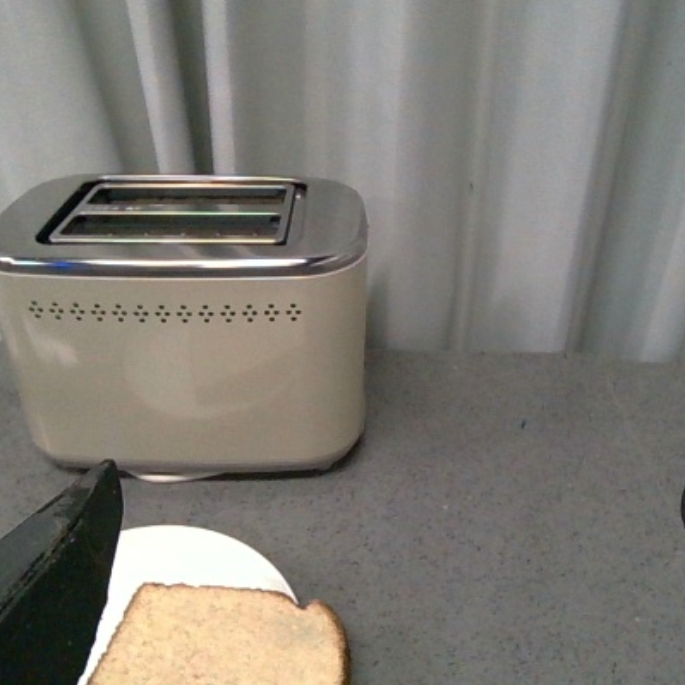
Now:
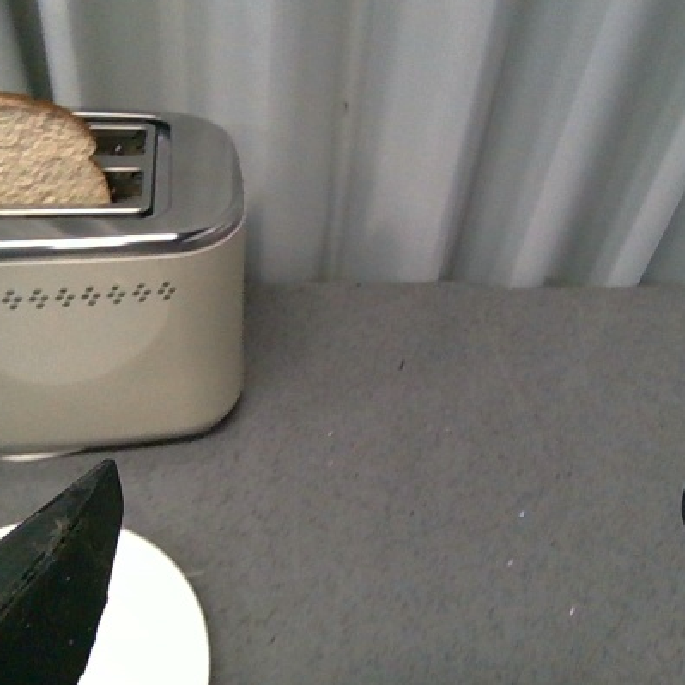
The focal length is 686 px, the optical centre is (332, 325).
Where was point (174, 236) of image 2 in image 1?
[302, 260]
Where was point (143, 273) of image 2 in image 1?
[273, 293]
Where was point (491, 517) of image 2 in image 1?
[616, 572]
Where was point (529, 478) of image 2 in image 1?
[660, 538]
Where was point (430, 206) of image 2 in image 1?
[553, 275]
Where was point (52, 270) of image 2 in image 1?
[197, 286]
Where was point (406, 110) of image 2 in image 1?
[527, 182]
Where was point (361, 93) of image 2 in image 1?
[485, 170]
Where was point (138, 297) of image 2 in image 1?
[268, 317]
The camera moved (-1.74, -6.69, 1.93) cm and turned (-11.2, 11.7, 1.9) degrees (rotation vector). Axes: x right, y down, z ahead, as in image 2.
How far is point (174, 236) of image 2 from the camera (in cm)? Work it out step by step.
Match in image 1: (302, 260)
Lens distortion: small
Corrected for the turn = (302, 260) rotated by (11.2, -11.7, -1.9) degrees = (149, 119)
Shift in y = 119 - 236 = -117 px
Pixels from centre = 119 - 325 = -206 px
Depth = (focal length · move down - pixels from centre · move ahead) / shift = (686 · (-6.69) - (-206) · 1.93) / (-117) = (-4589.34 - (-397.58)) / (-117) = -4191.76 / (-117) = 35.8 cm
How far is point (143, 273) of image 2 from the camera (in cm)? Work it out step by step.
Match in image 1: (273, 293)
Lens distortion: small
Corrected for the turn = (273, 293) rotated by (11.2, -11.7, -1.9) degrees = (119, 156)
Shift in y = 156 - 273 = -117 px
Pixels from centre = 156 - 325 = -169 px
Depth = (focal length · move down - pixels from centre · move ahead) / shift = (686 · (-6.69) - (-169) · 1.93) / (-117) = (-4589.34 - (-326.17)) / (-117) = -4263.17 / (-117) = 36.4 cm
